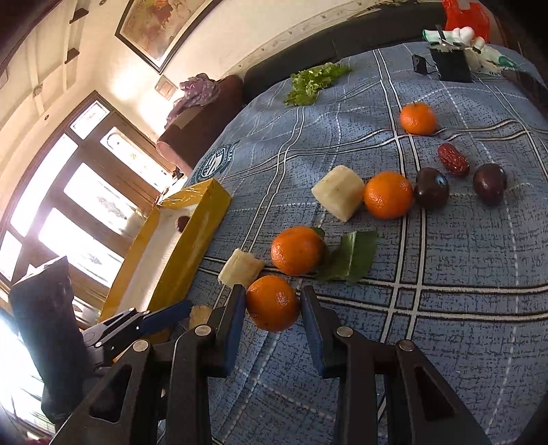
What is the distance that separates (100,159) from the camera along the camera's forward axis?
2180 millimetres

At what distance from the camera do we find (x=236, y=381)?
0.131 m

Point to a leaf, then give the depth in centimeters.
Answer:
[349,256], 11.8 centimeters

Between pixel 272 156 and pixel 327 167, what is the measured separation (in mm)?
107

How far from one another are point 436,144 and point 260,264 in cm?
18.7

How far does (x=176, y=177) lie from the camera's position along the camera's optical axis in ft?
8.428

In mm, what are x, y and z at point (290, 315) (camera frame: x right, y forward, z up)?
(11, 112, -45)

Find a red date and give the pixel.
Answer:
(452, 159)

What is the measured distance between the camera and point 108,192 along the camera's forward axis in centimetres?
233.6

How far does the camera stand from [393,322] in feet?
0.316

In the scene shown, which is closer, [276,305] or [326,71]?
[276,305]

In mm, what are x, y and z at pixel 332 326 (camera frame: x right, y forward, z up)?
(27, 83, -39)

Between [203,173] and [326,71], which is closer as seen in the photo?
[326,71]

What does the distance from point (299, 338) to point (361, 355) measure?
7.1cm

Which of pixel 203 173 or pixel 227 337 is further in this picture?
pixel 203 173

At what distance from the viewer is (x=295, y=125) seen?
0.984ft

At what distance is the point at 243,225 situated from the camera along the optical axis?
240mm

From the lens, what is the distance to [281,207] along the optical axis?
0.699ft

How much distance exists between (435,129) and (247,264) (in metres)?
0.214
